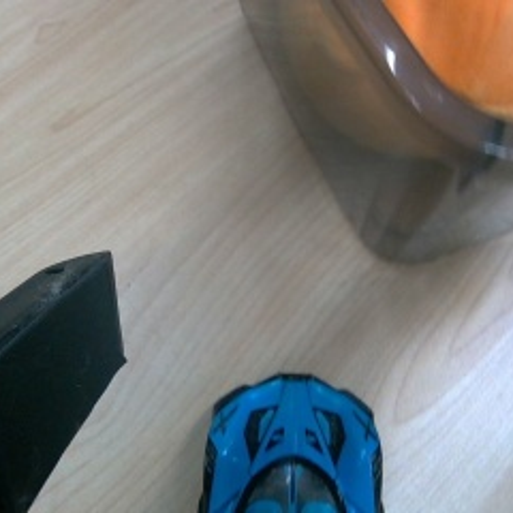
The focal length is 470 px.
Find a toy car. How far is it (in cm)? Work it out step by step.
Location: (291, 443)
Endpoints: (208, 443), (379, 443)
Size in the image = 379 - 208 = 171 px
Actual size ≈ 6.6 cm
Distance = focal length · actual size / size in the image = 470 · 6.6 / 171 = 18.1 cm
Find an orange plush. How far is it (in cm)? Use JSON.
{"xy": [484, 39], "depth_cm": 16.1}
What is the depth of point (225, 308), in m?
0.21
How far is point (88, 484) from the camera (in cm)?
18.8
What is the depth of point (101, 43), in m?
0.27
